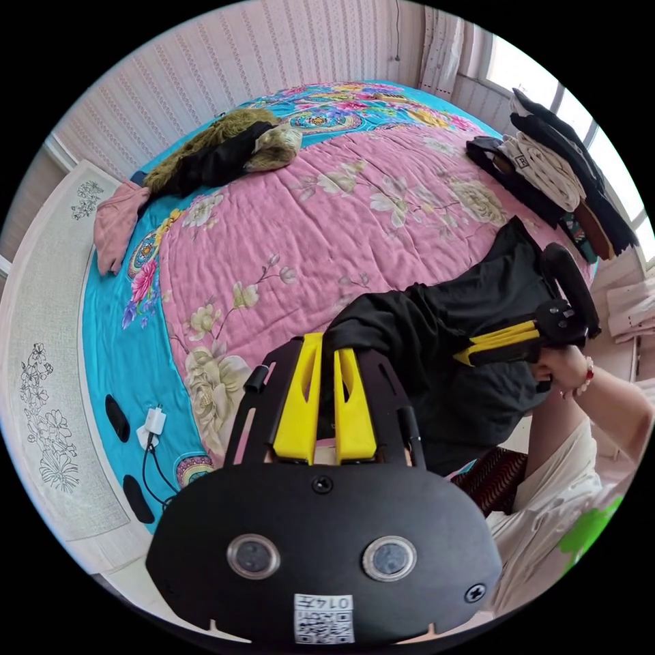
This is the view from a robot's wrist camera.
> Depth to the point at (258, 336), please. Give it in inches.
12 inches.
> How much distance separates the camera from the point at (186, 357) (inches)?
12 inches.
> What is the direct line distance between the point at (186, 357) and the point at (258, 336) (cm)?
17 centimeters.
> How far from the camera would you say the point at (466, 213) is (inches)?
14 inches.
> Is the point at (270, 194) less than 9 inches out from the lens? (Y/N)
N.
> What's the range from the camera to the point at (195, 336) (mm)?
323 millimeters.
